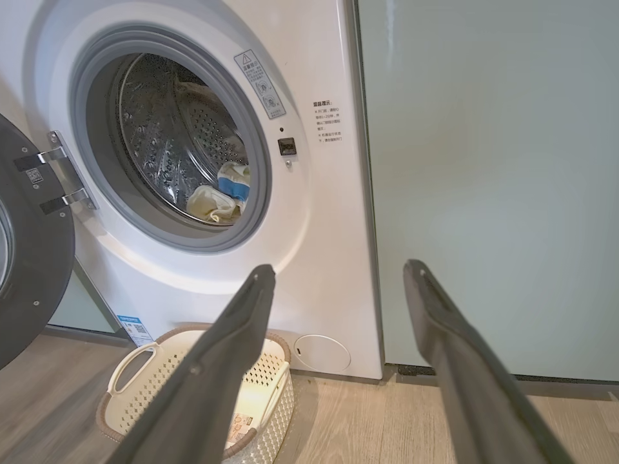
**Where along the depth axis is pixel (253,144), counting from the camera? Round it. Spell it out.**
Forty-two centimetres.

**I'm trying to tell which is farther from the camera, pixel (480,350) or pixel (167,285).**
Pixel (167,285).

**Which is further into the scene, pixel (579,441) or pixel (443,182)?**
Pixel (579,441).

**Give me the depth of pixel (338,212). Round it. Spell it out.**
Forty-two centimetres.

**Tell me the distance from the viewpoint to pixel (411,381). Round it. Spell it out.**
Sixty centimetres.

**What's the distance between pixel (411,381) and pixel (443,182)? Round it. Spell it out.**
Forty-three centimetres.

